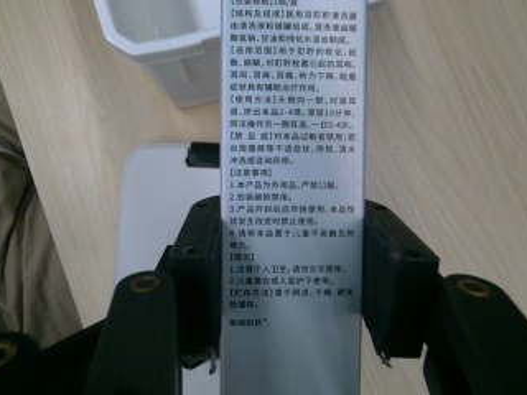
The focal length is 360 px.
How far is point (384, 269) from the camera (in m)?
0.076
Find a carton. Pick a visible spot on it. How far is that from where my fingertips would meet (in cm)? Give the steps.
Where the fingertips would meet: at (279, 218), depth ~ 11.2 cm
Carton: at (290, 148), depth ~ 8.8 cm
Ahead = object depth - fingertip depth = 8.8 - 11.2 = -2.4 cm
Right of the fingertips ~ 0.1 cm
Down from the fingertips ~ -1.8 cm
Distance = sqrt(ahead**2 + right**2 + down**2) = sqrt((-2.4)**2 + 0.1**2 + (-1.8)**2) = 3.0 cm
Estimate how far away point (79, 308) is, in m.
0.313
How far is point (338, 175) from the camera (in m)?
0.089
